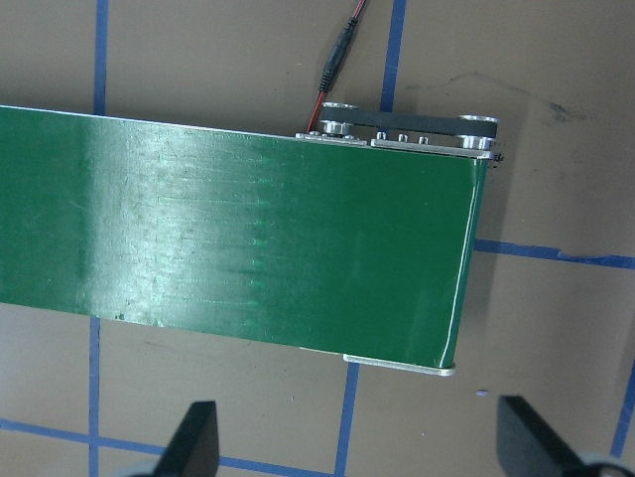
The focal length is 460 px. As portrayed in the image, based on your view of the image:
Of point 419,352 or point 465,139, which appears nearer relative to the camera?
point 465,139

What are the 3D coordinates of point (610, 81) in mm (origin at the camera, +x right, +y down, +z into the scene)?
(222, -119, 353)

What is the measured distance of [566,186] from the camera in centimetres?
36.9

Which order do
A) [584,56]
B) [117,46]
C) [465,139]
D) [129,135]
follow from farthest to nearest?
[117,46] → [584,56] → [129,135] → [465,139]

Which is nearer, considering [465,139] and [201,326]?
[465,139]

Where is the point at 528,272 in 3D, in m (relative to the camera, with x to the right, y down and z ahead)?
(0.172, 0.031, 0.384)

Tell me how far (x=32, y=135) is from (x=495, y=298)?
0.38 m

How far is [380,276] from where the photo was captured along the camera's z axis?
0.32 metres

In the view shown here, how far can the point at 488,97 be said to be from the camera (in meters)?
0.36

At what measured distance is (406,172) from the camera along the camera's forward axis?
309 mm

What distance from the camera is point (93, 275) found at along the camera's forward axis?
34.5 centimetres

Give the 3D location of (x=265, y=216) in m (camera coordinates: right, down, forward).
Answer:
(-0.041, -0.014, 0.324)

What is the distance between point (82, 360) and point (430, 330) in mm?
331

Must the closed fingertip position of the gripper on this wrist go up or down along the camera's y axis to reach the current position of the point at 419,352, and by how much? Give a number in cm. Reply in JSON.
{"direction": "down", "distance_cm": 2.4}

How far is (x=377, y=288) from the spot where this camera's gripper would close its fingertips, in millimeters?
170

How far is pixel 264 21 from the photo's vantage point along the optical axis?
36.8 centimetres

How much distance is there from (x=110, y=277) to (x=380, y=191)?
0.690 ft

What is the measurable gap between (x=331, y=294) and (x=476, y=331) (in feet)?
0.49

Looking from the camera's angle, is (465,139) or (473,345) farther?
(473,345)

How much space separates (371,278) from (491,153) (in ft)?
0.38

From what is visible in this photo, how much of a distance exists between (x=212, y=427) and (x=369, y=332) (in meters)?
0.20

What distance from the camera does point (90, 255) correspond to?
0.34 meters

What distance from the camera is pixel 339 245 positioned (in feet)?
1.06

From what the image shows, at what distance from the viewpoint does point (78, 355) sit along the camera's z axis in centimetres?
43.9

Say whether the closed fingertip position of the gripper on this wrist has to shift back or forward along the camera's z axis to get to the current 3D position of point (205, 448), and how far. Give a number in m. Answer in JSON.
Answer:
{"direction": "back", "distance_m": 0.029}

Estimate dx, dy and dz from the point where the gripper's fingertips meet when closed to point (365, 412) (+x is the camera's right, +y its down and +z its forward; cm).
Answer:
(2.8, 10.2, 26.1)

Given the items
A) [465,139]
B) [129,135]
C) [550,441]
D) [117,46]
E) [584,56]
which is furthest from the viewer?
[117,46]
